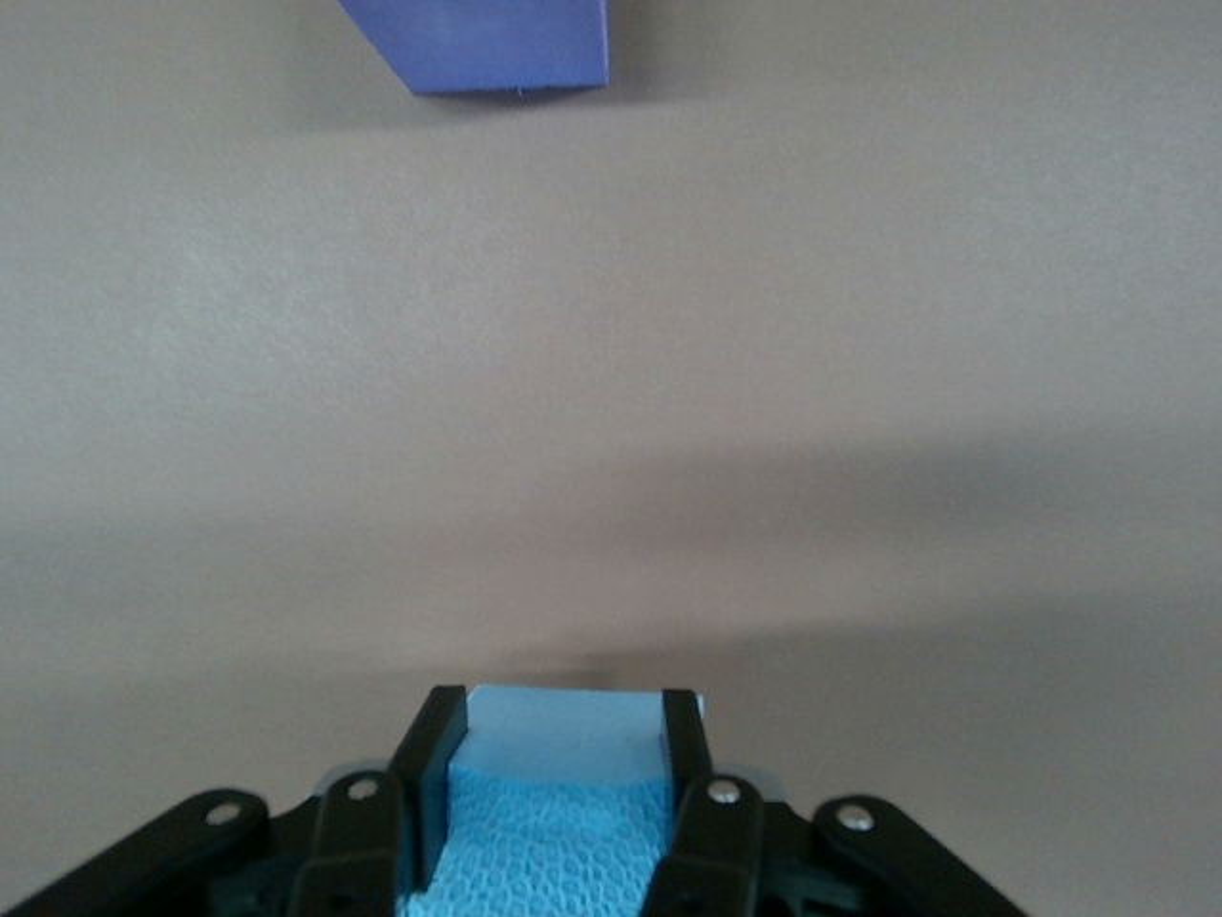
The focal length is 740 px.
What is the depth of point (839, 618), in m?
0.233
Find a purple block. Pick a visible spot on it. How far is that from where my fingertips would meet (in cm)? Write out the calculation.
Where the fingertips would meet: pixel (567, 730), depth ≈ 16.4 cm
Purple block: pixel (447, 46), depth ≈ 18.6 cm
Forward = object depth − fingertip depth = 18.6 − 16.4 = 2.2 cm
Right of the fingertips ≈ -3.2 cm
Down from the fingertips ≈ -16.5 cm
Distance = √(forward² + right² + down²) = √(2.2² + (-3.2)² + (-16.5)²) = 17.0 cm
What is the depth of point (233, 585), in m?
0.235
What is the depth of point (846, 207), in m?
0.220
